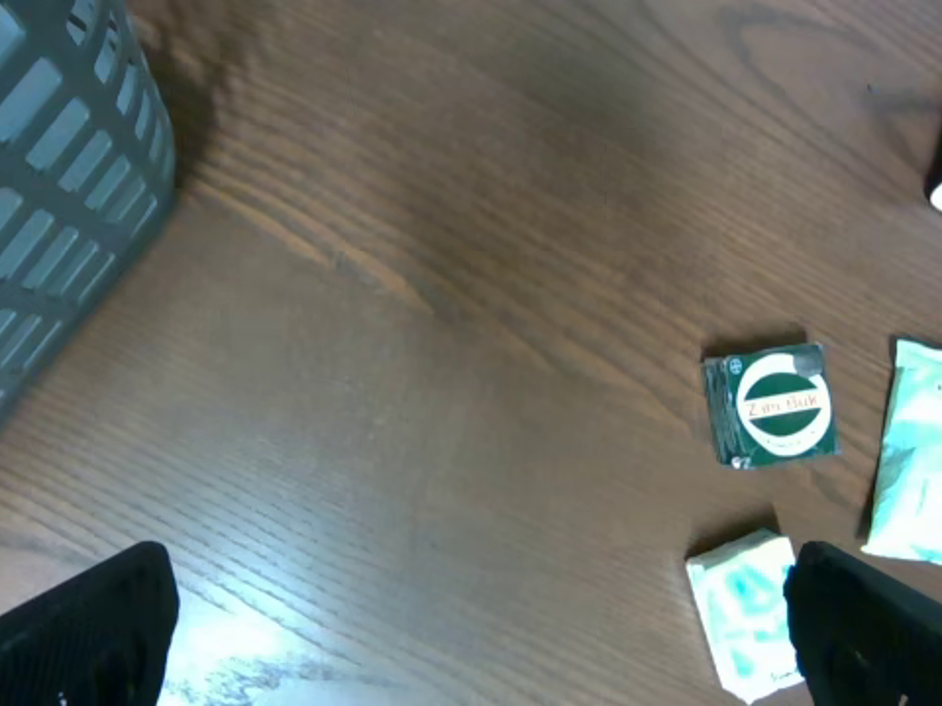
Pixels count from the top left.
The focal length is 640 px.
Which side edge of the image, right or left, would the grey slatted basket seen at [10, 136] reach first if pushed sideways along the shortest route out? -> left
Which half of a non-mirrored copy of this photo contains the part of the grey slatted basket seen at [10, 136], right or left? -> left
